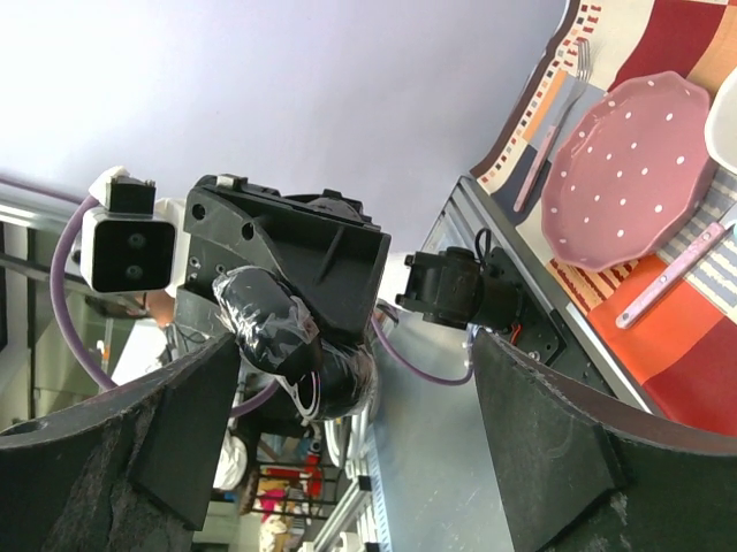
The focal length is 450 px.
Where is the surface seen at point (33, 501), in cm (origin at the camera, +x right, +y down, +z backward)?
(-4.2, 2.8, -5.6)

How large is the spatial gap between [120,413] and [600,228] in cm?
47.4

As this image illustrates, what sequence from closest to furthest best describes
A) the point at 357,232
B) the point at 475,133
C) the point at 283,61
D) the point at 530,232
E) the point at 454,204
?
the point at 357,232 → the point at 530,232 → the point at 283,61 → the point at 475,133 → the point at 454,204

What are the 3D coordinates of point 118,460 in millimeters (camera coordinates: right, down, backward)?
(-42, 30, -74)

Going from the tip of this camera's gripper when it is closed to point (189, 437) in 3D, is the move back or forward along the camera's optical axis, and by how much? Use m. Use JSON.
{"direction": "back", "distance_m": 0.045}

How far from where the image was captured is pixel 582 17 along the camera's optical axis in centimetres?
57.3

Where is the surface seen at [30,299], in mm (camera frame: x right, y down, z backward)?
(-2834, 166, -3741)

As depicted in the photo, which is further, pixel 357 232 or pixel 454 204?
pixel 454 204

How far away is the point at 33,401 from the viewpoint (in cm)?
409.2

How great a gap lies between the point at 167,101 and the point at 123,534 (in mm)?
699

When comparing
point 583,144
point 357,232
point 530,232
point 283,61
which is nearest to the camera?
point 357,232

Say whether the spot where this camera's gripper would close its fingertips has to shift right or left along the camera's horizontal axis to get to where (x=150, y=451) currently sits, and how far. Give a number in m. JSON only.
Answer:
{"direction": "left", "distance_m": 0.038}

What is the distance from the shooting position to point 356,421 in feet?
2.66

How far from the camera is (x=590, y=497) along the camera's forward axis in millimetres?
74

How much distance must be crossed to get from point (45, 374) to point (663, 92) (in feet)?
16.61

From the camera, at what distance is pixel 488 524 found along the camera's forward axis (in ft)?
1.68

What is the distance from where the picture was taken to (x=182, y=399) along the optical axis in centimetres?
10.0

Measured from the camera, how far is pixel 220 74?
641 mm

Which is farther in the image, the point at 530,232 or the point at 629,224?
the point at 530,232

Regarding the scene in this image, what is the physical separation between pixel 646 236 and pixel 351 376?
14.60 inches

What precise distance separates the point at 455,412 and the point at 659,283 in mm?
336

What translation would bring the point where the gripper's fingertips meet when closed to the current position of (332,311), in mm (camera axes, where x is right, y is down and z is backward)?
(-9, -9, -9)

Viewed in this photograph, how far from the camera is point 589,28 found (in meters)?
0.56

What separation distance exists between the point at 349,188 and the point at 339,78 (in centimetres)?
17.7

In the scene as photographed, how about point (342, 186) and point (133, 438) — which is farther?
point (342, 186)

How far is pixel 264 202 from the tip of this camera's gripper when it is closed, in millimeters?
98

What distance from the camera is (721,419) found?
0.32 meters
